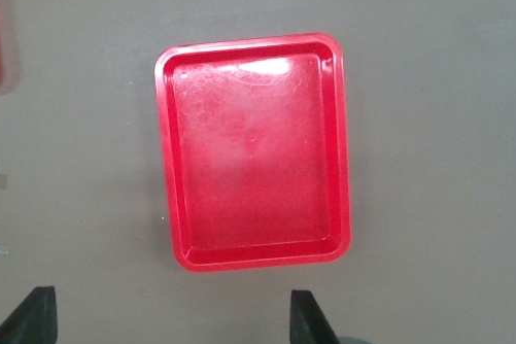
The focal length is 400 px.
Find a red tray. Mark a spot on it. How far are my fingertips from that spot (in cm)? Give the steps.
Where the fingertips would meet: pixel (177, 298), depth ~ 16.4 cm
Red tray: pixel (255, 151), depth ~ 59.9 cm
Forward = object depth - fingertip depth = 59.9 - 16.4 = 43.5 cm
Right of the fingertips ~ 9.0 cm
Down from the fingertips ~ -6.1 cm
Distance = sqrt(forward**2 + right**2 + down**2) = sqrt(43.5**2 + 9.0**2 + (-6.1)**2) = 44.8 cm
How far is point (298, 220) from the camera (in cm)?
61.1
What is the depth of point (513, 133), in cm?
58.7
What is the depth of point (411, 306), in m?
0.626
